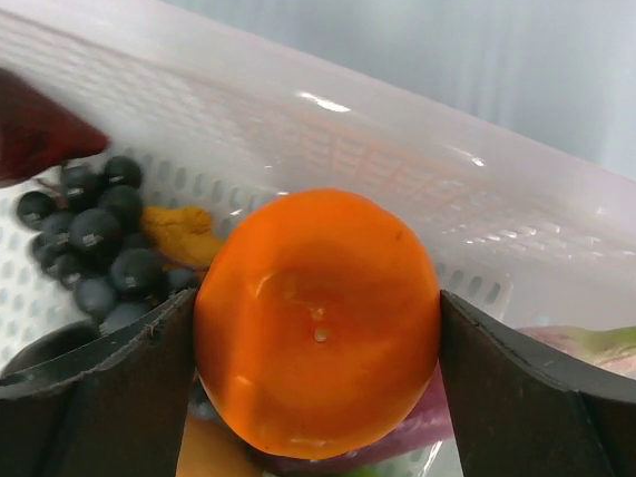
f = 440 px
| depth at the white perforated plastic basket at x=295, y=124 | 12.5cm |
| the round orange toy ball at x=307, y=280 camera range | 11.5cm |
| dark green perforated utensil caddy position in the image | not in frame |
